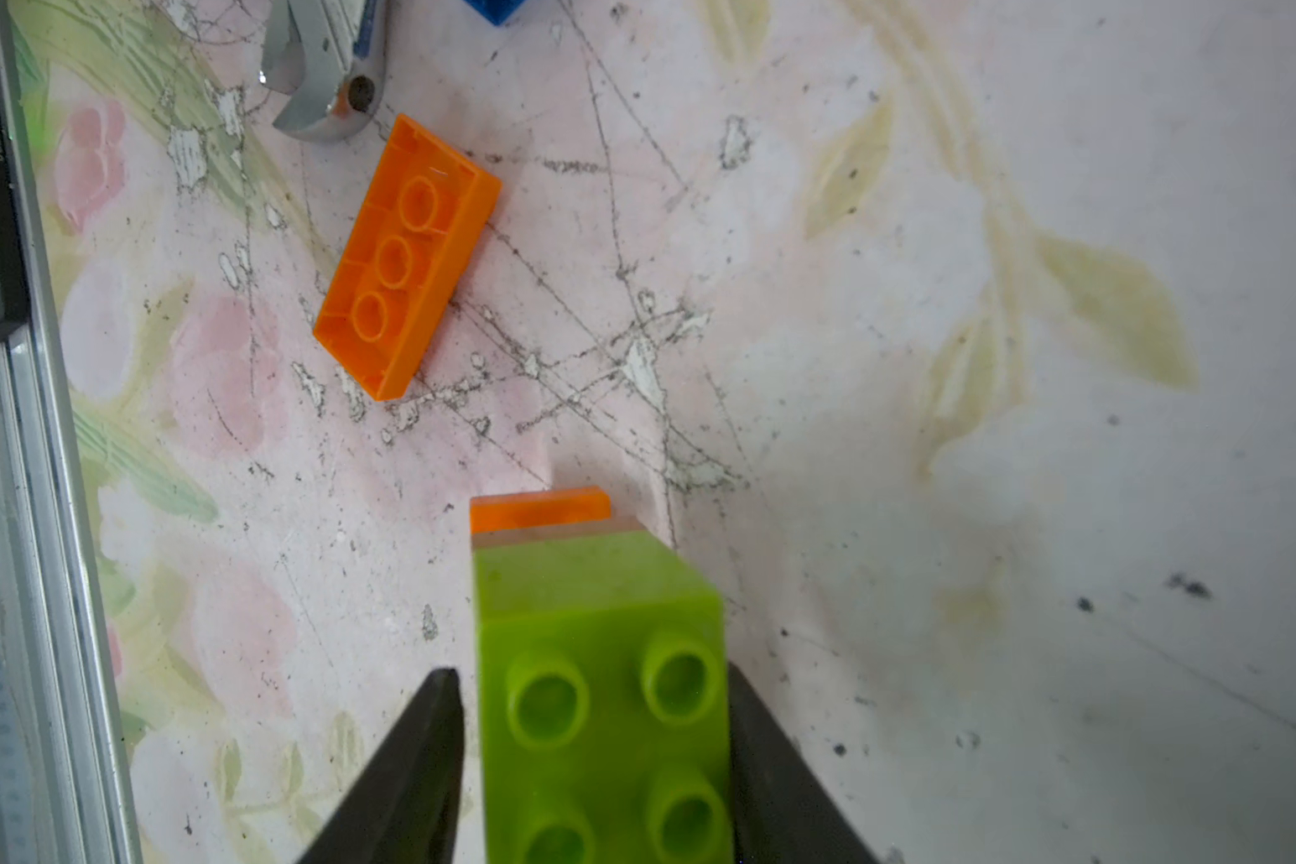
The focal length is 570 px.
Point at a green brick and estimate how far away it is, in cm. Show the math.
Position in the image: (605, 713)
Endpoints: (479, 696), (728, 686)
Span in pixels = √((728 − 479)² + (696 − 686)²) = 249 px
Physical span ≈ 3.1 cm
Depth = focal length × physical span ÷ span in pixels = 570 × 3.1 ÷ 249 = 7.1 cm
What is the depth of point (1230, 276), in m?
0.085
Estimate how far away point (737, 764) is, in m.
0.074
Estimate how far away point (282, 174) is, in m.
0.188
